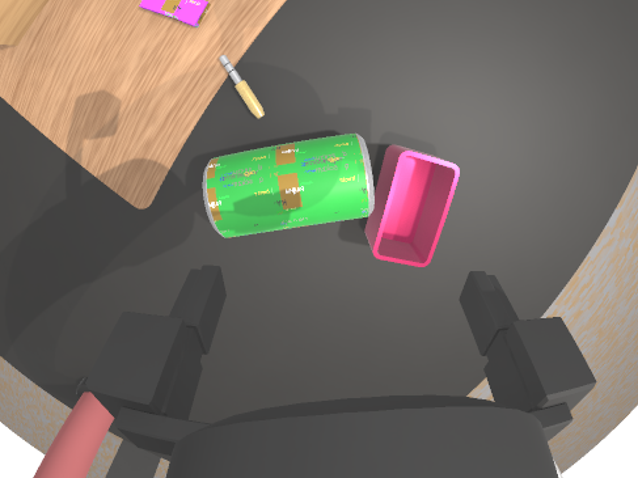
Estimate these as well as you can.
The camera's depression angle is 68 deg.
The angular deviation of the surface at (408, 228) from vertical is 89 deg.
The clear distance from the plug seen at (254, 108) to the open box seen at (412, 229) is 10.8 cm.
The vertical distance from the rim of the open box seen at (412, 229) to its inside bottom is 4.4 cm.
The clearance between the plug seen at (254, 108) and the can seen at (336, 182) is 2.9 cm.
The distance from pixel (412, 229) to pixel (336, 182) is 11.4 cm.
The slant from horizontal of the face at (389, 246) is 90 deg.
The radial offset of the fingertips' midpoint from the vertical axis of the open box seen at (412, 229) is 7.0 cm.
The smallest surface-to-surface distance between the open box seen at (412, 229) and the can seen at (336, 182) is 0.7 cm.
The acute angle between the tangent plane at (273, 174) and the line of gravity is 62 deg.
